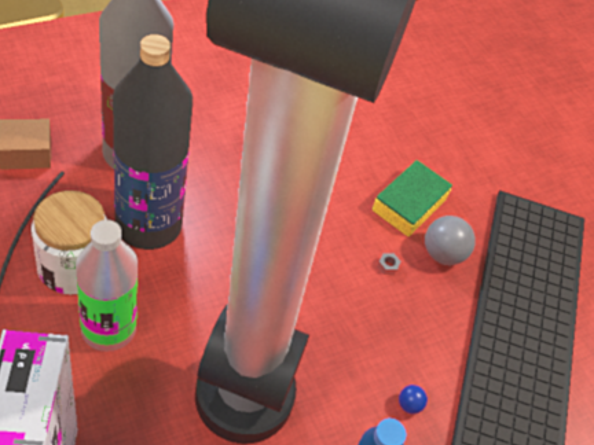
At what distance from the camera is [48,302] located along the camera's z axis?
3.374 feet

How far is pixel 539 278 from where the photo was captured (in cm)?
114.5

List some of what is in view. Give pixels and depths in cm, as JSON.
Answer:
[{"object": "box", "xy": [24, 143], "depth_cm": 111.6}, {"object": "ball", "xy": [413, 398], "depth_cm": 99.2}, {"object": "jar", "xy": [63, 236], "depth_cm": 96.1}, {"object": "bottle", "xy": [151, 147], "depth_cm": 93.8}]

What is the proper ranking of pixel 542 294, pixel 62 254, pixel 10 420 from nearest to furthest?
pixel 10 420, pixel 62 254, pixel 542 294

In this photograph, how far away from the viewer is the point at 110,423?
95.2cm

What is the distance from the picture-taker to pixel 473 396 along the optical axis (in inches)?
40.27

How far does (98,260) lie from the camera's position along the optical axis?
0.88 m

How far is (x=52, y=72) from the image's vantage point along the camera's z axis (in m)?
1.26

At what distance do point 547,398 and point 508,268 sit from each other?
188mm

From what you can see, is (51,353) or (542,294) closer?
(51,353)

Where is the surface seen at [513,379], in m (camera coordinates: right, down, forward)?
(0.265, 0.192, 1.045)

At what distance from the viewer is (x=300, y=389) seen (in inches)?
39.84

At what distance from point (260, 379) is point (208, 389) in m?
0.11

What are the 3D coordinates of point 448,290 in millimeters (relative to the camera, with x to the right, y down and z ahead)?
(202, 90, 1131)

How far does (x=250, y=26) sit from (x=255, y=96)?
0.08 metres

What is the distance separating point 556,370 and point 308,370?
311 mm

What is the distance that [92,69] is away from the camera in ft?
4.17

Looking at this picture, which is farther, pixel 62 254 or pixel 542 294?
pixel 542 294
